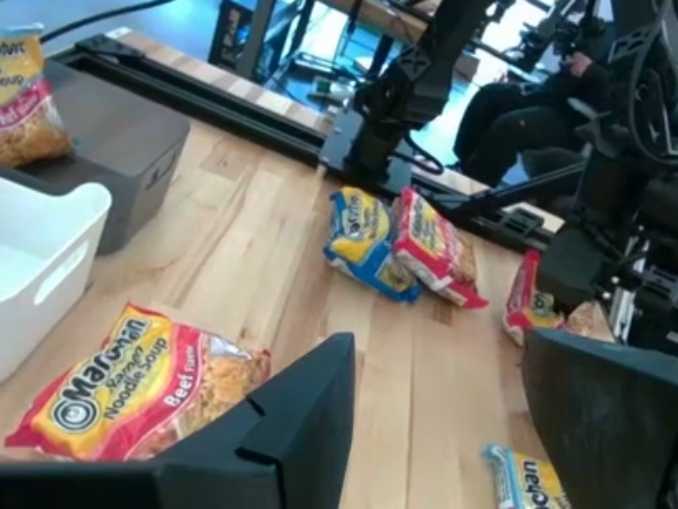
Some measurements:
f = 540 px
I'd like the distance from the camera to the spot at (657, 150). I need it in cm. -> The depth is 40.3 centimetres.
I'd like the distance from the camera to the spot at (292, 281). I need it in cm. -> The depth is 51.1 centimetres.
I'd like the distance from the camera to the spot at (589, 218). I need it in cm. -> The depth is 45.5 centimetres.
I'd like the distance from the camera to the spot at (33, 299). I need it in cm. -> The depth is 31.8 centimetres.
